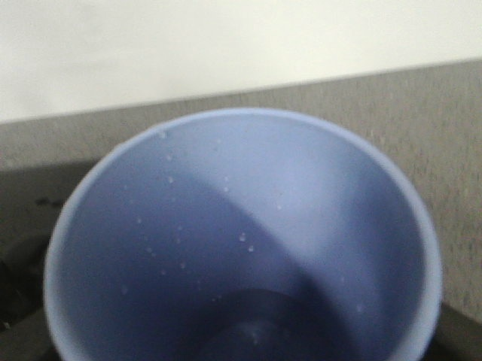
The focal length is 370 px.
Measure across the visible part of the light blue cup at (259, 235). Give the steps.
Actual span ≈ 6.9 cm
Opposite edges: (53, 235), (435, 235)
Apparent span = 435 − 53 = 382 px
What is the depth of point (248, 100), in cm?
37.6
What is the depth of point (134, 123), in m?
0.371
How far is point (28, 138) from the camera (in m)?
0.379
